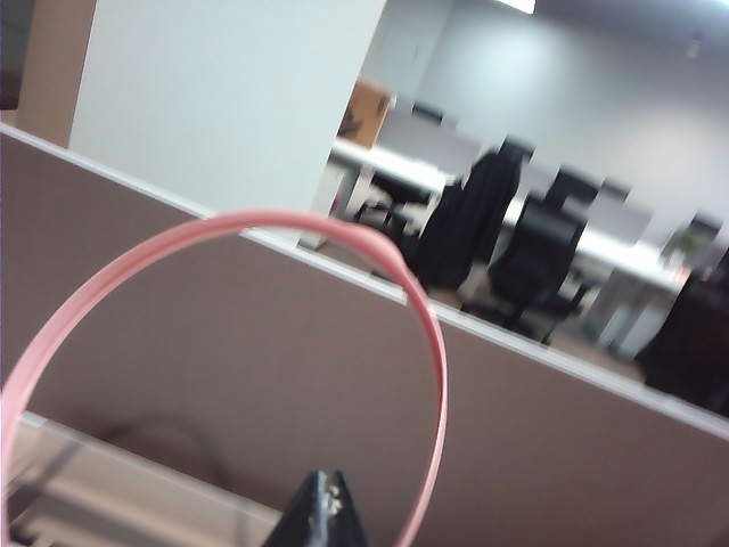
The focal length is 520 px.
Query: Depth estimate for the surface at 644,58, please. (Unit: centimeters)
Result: Approximately 514.8 centimeters.
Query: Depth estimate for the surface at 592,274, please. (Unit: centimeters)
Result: Approximately 426.7 centimeters.
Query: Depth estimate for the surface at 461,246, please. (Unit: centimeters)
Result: Approximately 281.8 centimeters.
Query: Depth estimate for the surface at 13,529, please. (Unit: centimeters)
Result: Approximately 51.3 centimeters.
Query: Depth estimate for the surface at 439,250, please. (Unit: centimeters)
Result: Approximately 279.9 centimeters.
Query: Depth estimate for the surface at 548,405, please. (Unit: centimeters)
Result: Approximately 51.2 centimeters.
